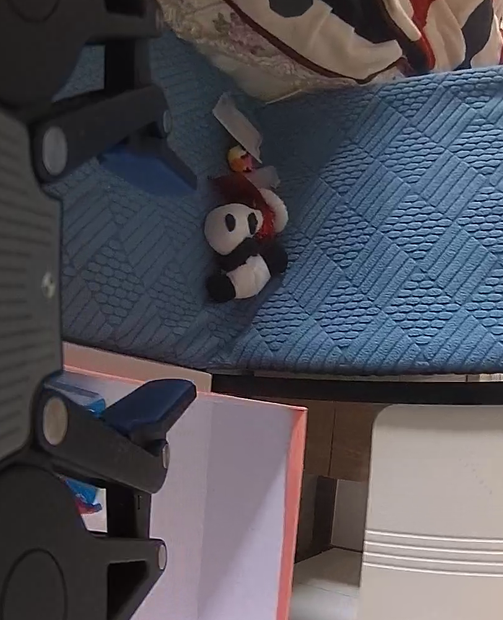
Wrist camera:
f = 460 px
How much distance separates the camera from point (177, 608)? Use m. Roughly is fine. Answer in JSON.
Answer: {"result_m": 0.43}
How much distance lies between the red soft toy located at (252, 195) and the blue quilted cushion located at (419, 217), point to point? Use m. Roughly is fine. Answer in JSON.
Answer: {"result_m": 0.19}
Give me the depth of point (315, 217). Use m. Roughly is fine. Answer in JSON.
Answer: {"result_m": 0.52}
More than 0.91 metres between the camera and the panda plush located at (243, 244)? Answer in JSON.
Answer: {"result": false}
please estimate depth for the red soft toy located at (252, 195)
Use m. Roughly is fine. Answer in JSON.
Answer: {"result_m": 0.51}
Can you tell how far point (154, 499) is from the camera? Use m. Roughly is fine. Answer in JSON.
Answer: {"result_m": 0.43}
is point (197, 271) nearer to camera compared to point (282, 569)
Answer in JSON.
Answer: {"result": false}
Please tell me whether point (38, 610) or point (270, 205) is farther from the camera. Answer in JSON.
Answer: {"result": "point (270, 205)"}
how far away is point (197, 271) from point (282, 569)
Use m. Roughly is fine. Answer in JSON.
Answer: {"result_m": 0.33}
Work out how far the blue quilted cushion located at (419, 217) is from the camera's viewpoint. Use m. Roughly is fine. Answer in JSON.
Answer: {"result_m": 0.45}
